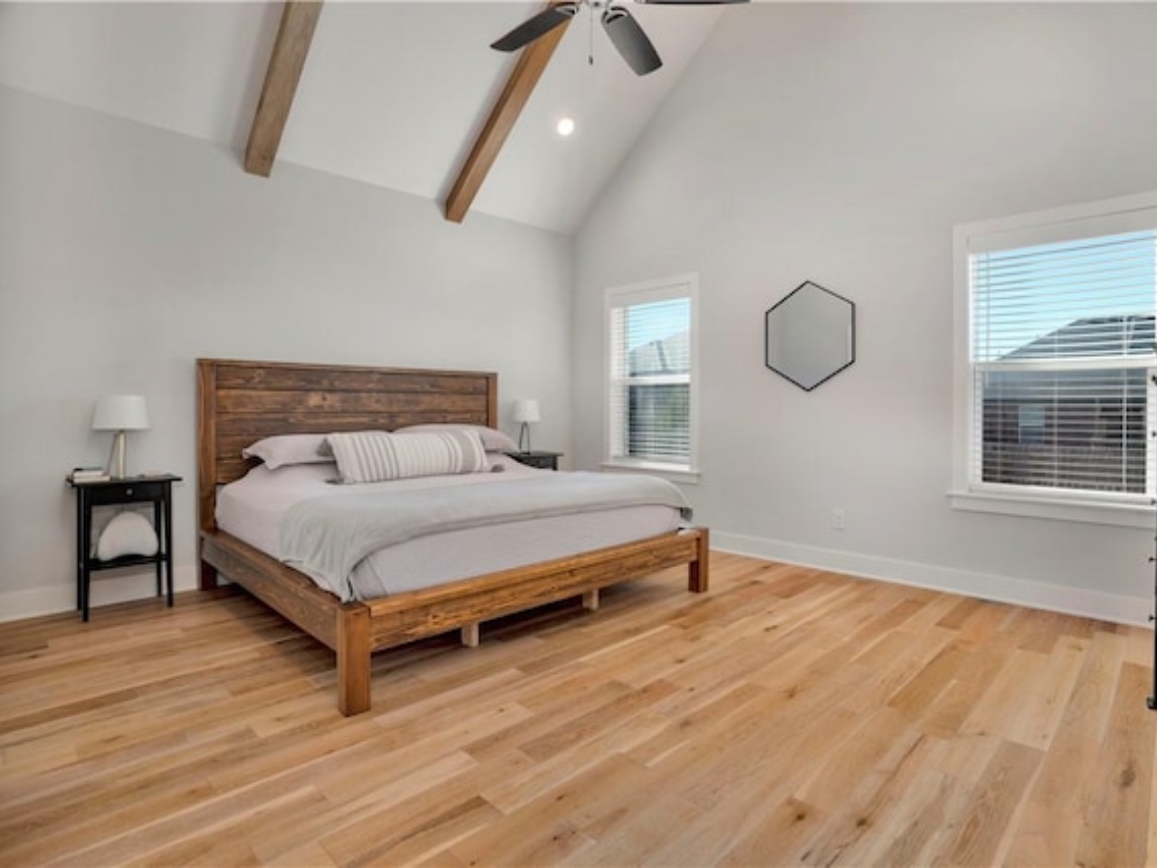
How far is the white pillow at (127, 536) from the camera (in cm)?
349.4
